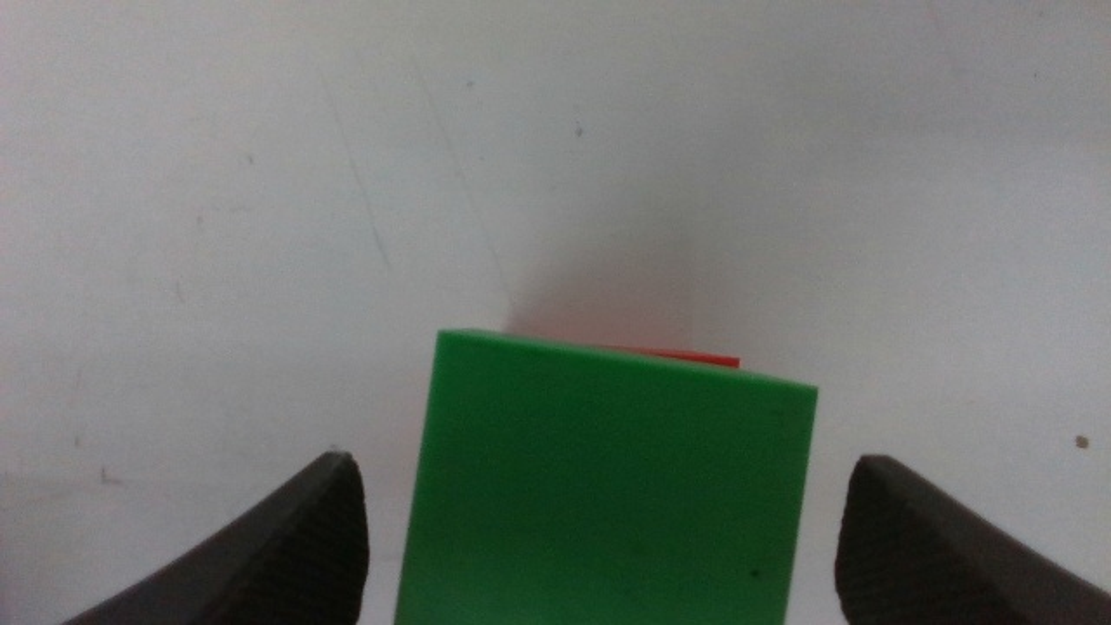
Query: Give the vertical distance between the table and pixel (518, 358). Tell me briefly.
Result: Pixel (518, 358) is 9.2 cm above the table.
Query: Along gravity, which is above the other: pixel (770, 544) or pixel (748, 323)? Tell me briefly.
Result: The one that's higher is pixel (770, 544).
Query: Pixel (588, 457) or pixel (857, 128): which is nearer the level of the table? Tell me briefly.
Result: The one that's lower is pixel (857, 128).
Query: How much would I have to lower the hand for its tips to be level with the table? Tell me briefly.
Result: The tool tip's height over the table is 7.1 cm.
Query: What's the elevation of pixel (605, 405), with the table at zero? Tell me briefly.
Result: Relative to the table, the height of pixel (605, 405) is 9.3 cm.
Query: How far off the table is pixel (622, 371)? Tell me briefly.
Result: Relative to the table, the height of pixel (622, 371) is 9.2 cm.
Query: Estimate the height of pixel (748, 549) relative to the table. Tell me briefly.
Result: Relative to the table, the height of pixel (748, 549) is 9.4 cm.
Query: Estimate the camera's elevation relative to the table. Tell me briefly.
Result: The lens's height over the table is 19.1 cm.
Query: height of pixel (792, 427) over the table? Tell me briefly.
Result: Relative to the table, the height of pixel (792, 427) is 9.2 cm.
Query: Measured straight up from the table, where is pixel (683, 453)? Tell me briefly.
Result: Measured up from the table, pixel (683, 453) is at 9.3 cm.
